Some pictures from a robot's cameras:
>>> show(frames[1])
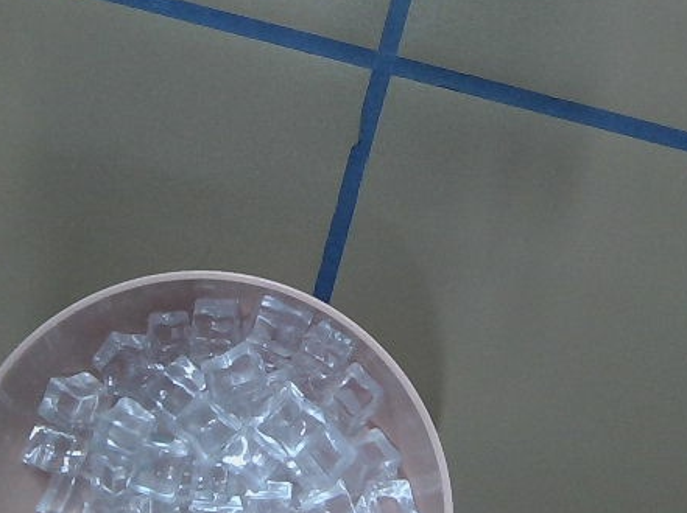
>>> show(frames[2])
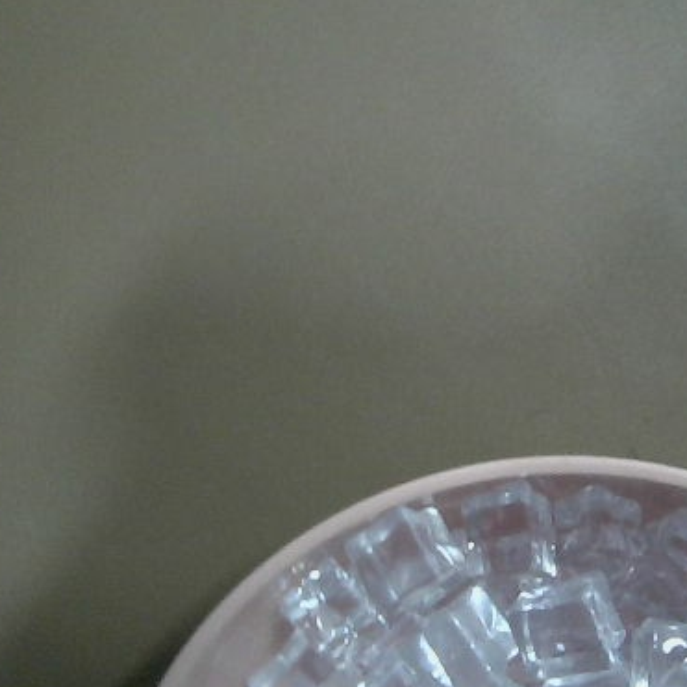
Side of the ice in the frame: right.
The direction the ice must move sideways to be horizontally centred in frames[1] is right.
